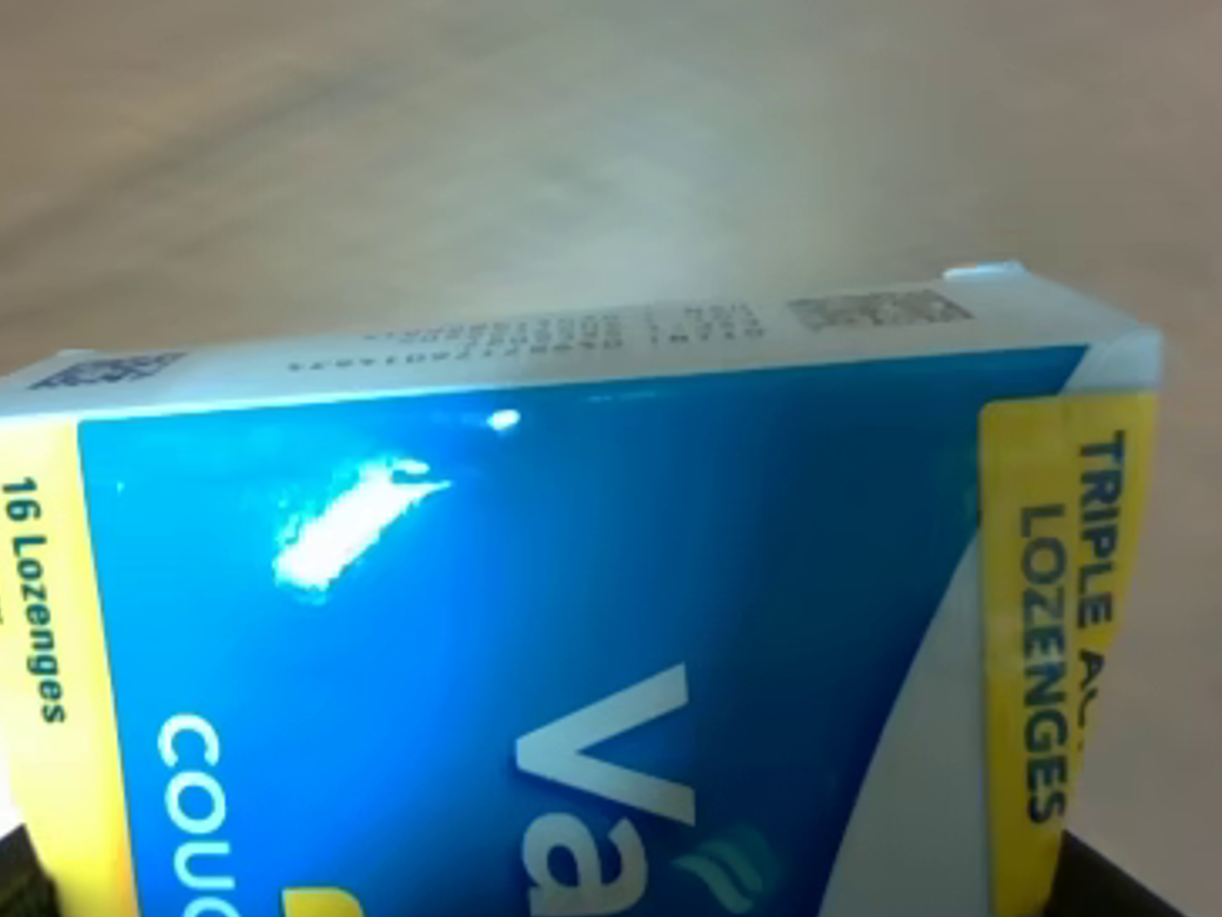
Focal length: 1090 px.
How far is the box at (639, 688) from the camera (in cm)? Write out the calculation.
True size ~ 7.0 cm
Edge pixels: (6, 748), (1109, 644)
Apparent size = sqrt((1109 - 6)**2 + (748 - 644)**2) = 1108 px
Depth = focal length * true size / apparent size = 1090 * 7.0 / 1108 = 6.9 cm
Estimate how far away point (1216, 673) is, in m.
0.286
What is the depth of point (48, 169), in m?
0.323
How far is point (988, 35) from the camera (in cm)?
28.7
